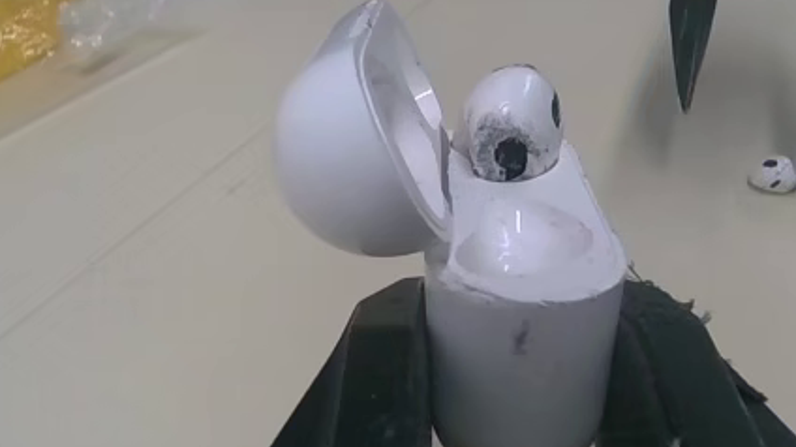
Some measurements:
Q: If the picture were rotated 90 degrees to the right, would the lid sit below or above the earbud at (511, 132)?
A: above
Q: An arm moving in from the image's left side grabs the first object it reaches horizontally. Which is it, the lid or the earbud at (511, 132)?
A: the lid
